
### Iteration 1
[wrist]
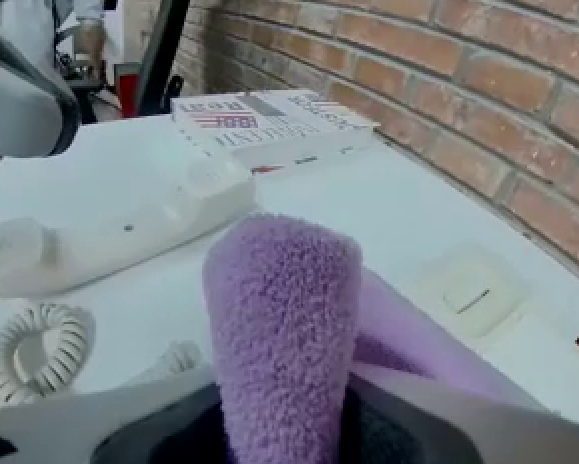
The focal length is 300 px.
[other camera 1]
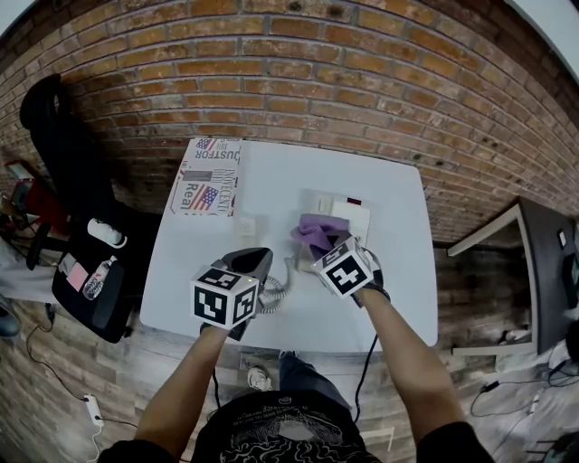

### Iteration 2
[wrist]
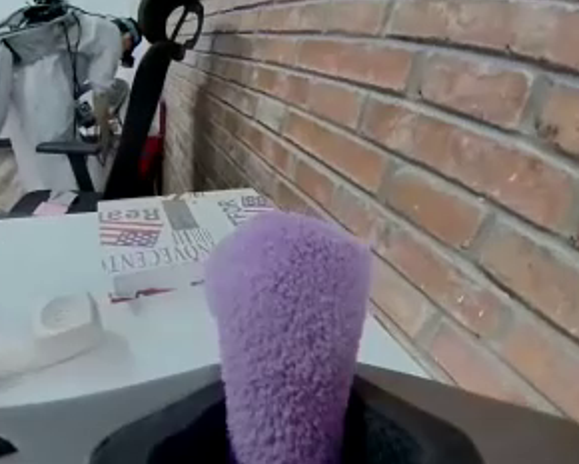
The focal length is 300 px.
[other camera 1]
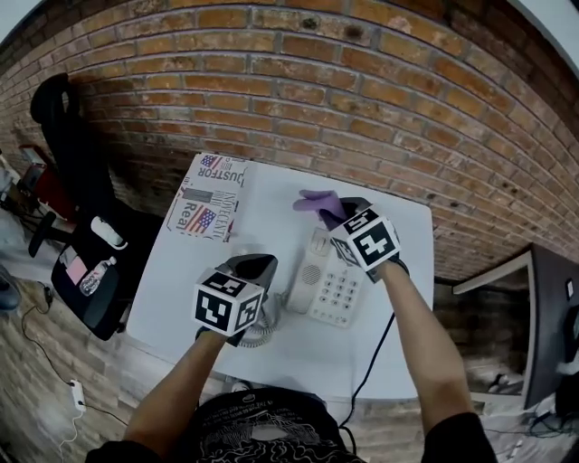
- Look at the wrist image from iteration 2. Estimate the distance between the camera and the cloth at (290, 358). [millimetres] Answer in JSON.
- {"answer_mm": 66}
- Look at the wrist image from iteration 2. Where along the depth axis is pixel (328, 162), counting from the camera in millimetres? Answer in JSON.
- {"answer_mm": 410}
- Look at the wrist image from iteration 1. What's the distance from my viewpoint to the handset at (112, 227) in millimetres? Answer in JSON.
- {"answer_mm": 199}
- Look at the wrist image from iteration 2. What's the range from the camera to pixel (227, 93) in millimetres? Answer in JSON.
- {"answer_mm": 714}
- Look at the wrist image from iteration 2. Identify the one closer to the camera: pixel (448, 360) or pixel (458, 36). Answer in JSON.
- {"answer": "pixel (458, 36)"}
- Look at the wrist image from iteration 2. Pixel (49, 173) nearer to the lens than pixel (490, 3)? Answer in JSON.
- {"answer": false}
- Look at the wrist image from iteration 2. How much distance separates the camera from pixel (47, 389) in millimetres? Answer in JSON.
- {"answer_mm": 200}
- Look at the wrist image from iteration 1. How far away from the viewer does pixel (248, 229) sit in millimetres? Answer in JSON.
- {"answer_mm": 81}
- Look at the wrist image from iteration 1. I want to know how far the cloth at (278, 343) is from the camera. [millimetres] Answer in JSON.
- {"answer_mm": 68}
